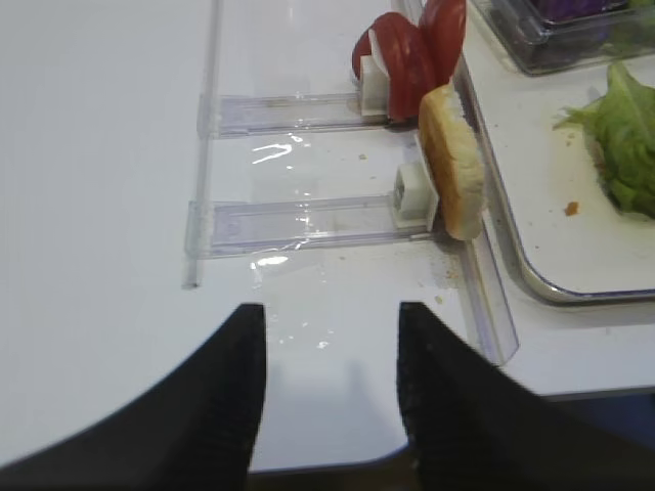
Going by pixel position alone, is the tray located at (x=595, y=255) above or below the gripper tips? above
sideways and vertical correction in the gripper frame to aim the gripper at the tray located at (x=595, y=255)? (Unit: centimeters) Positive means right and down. (16.5, 6.2)
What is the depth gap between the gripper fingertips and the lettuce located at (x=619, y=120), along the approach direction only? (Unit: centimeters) 23.2
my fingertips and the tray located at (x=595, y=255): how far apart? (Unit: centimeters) 25.1
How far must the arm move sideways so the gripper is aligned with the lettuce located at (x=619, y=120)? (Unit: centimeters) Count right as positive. 19.4
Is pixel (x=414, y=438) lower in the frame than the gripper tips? yes
